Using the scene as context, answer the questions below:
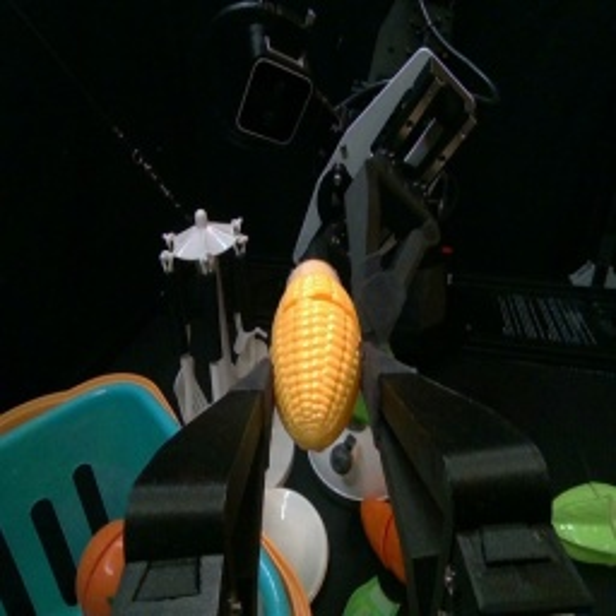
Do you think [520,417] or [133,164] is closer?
[520,417]

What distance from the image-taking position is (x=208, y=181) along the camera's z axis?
0.753 metres

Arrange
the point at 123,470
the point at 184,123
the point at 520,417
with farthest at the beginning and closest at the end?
the point at 184,123, the point at 520,417, the point at 123,470

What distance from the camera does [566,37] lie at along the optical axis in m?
0.519

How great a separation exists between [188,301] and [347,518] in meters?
0.200

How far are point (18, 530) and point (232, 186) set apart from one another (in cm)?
56.2

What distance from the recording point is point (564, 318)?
0.548 metres

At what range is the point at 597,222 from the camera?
56.7 centimetres

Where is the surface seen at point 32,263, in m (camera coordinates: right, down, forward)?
(-0.342, -0.043, 0.462)

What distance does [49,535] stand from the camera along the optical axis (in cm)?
27.8

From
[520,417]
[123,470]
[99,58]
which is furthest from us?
[99,58]

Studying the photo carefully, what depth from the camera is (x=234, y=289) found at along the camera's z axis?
12.79 inches

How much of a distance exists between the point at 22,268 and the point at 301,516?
0.401 m

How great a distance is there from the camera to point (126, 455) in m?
0.285

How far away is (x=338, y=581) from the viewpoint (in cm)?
30.0

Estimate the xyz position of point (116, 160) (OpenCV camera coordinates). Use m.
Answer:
(-0.293, -0.172, 0.571)

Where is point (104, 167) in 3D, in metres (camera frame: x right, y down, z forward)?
(-0.301, -0.158, 0.552)

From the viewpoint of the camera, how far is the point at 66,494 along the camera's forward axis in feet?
0.922

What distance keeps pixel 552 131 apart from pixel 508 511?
629mm

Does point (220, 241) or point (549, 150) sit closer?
point (220, 241)

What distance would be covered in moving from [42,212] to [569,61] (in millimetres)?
723

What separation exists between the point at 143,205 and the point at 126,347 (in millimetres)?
186
